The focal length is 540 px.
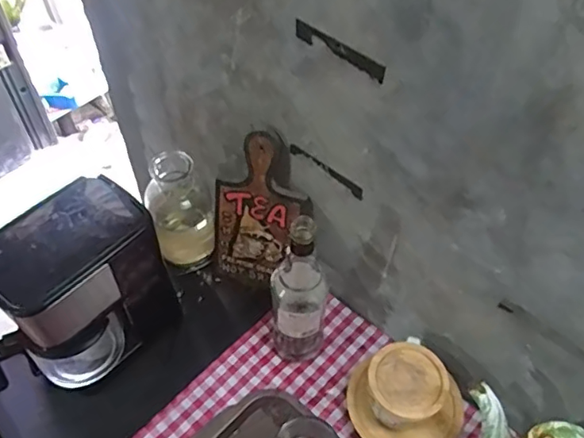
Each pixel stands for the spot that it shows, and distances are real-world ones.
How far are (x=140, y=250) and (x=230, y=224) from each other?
0.713 ft

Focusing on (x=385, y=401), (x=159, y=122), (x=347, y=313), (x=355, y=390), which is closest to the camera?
(x=385, y=401)

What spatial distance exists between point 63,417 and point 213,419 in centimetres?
21.6

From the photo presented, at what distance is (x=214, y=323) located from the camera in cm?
87.4

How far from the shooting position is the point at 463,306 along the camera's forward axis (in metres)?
0.675

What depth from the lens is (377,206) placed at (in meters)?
0.690

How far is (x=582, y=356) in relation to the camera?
581mm

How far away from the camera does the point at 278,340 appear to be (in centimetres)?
83.7

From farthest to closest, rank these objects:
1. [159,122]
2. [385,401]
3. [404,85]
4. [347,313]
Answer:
[159,122] → [347,313] → [385,401] → [404,85]

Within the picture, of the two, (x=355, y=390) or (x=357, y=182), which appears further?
(x=355, y=390)

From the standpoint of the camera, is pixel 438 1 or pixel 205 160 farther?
pixel 205 160

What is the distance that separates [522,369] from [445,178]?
0.270 metres

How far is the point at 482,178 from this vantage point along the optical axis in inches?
21.28

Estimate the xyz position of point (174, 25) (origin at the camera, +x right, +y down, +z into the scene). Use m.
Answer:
(-0.178, -0.292, 0.814)

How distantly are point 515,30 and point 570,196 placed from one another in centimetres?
15.5

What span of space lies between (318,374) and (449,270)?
0.274 m

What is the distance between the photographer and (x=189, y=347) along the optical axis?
0.852 meters

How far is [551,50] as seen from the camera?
41.7 centimetres

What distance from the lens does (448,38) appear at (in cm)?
47.7

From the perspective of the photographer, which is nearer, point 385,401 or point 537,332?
point 537,332

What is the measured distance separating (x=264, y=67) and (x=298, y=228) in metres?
0.223

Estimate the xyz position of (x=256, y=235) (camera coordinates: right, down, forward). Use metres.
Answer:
(-0.055, 0.025, 0.838)

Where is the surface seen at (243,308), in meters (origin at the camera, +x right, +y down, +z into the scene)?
(-0.078, 0.145, 0.880)
